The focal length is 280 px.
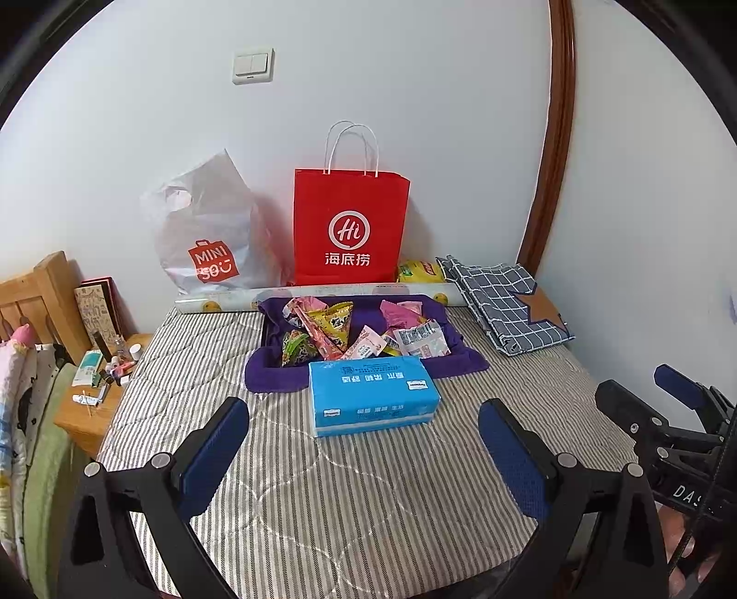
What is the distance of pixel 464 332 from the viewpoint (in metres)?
0.56

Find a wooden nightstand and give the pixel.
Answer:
(97, 406)

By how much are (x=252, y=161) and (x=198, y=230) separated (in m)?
0.21

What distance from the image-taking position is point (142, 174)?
452 millimetres

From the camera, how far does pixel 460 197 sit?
0.66 meters

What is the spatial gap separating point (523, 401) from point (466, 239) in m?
0.49

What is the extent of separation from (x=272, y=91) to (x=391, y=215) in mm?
382

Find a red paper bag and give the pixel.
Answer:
[351, 228]

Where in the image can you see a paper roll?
(323, 293)

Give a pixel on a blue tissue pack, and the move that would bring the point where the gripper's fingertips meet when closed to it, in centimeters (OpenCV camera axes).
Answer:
(371, 394), offset (1.0, 5.2, 19.4)

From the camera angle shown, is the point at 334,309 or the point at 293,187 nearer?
the point at 334,309

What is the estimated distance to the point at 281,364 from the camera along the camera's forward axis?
0.42 meters

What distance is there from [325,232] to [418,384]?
36.2 cm

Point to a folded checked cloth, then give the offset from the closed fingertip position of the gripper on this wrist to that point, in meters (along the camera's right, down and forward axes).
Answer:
[502, 304], offset (0.327, -0.072, 0.476)

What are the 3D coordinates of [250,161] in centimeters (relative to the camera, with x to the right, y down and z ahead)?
(-24.6, -34.7, 51.5)

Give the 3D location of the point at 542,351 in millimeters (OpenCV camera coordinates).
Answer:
(387, 67, 522)

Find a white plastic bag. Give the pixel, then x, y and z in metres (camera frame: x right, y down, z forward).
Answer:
(207, 235), at (-0.289, -0.158, 0.454)

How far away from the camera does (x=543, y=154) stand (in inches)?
23.21

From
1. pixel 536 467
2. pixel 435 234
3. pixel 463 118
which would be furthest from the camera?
pixel 435 234

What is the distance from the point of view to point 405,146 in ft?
1.83

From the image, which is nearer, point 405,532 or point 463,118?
point 405,532

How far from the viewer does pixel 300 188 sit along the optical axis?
0.49 metres

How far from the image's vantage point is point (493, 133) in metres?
0.55
